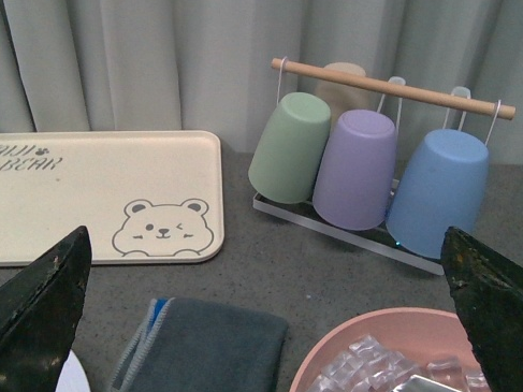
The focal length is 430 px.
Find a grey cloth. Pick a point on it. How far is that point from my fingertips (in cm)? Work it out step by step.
Where the fingertips would meet: at (256, 237), depth ≈ 10.0 cm
Grey cloth: at (206, 342), depth ≈ 36.3 cm
Forward = object depth − fingertip depth = 36.3 − 10.0 = 26.3 cm
Right of the fingertips ≈ -2.1 cm
Down from the fingertips ≈ 14.9 cm
Total distance = √(forward² + right² + down²) = √(26.3² + (-2.1)² + 14.9²) = 30.3 cm
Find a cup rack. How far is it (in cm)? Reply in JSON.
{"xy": [392, 85], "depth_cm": 48.6}
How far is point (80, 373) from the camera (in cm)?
32.4
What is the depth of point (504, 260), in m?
0.086
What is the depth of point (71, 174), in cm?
60.0
